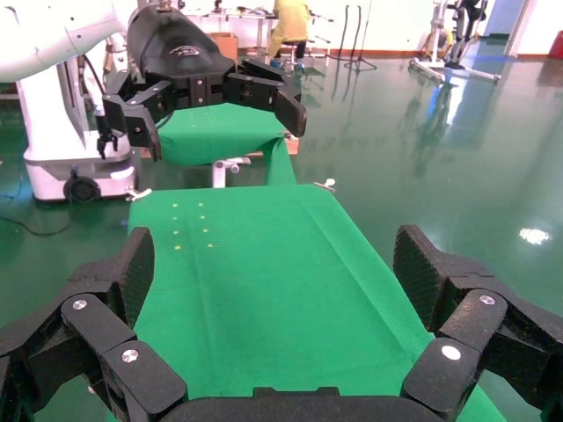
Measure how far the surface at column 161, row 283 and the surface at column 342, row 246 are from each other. ~0.420m
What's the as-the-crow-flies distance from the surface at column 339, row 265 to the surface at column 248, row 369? ~0.327m
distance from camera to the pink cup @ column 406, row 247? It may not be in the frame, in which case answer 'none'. none
